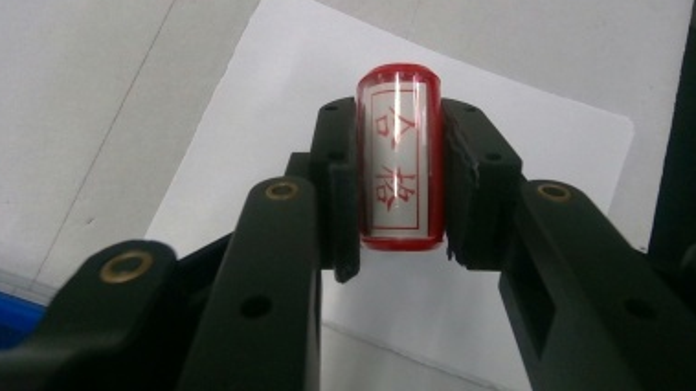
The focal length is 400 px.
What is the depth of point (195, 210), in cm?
13.7
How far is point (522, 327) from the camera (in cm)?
7.6
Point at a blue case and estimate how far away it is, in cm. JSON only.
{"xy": [2, 312], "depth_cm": 11.7}
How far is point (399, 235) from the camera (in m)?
0.099
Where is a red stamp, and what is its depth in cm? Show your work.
Position in the image: (399, 160)
Edges: (400, 63), (400, 250)
Size in pixels = 250 − 63 = 187 px
True size ≈ 4.7 cm
Depth = focal length × true size ÷ size in pixels = 400 × 4.7 ÷ 187 = 10.1 cm
